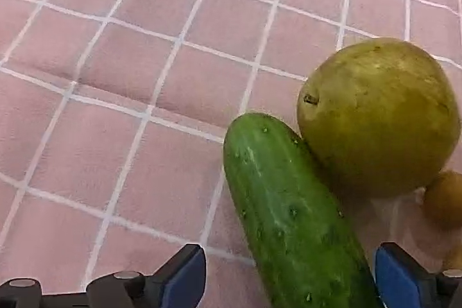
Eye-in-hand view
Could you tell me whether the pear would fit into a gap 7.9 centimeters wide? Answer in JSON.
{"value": true}
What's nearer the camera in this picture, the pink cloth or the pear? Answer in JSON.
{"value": "pear"}
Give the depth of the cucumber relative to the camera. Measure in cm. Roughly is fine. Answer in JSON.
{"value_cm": 15}
